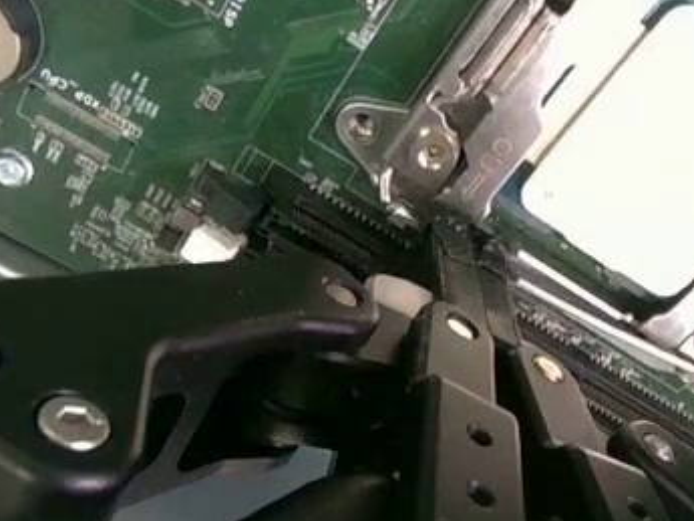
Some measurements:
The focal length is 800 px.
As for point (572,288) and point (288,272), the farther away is point (572,288).
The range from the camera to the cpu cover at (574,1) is 5.0 inches.
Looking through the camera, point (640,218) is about 5.5 inches away.
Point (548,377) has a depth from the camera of 4.7 inches.
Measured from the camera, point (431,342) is 4.3 inches away.
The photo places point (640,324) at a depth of 6.1 inches.
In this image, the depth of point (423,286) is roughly 5.5 inches.
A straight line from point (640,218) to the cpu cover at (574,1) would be 1.6 inches long.
